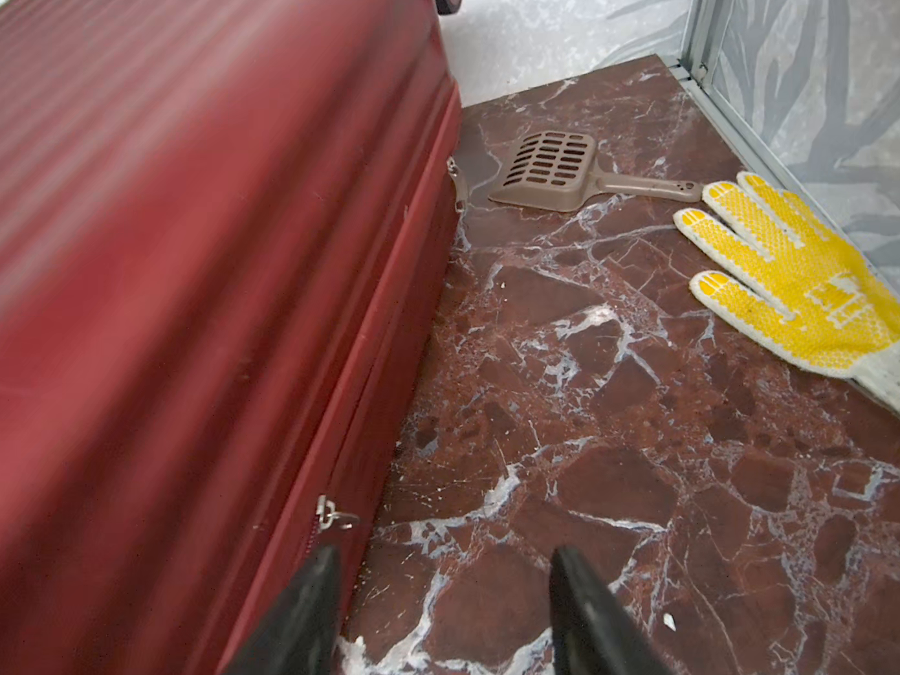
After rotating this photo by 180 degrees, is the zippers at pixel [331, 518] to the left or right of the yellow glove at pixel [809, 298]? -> right
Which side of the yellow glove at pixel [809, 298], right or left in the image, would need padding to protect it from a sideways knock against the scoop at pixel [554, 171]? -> left
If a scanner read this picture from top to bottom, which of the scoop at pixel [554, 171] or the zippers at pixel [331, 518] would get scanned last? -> the zippers
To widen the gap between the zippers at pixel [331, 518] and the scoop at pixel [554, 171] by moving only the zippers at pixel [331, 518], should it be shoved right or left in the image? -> left
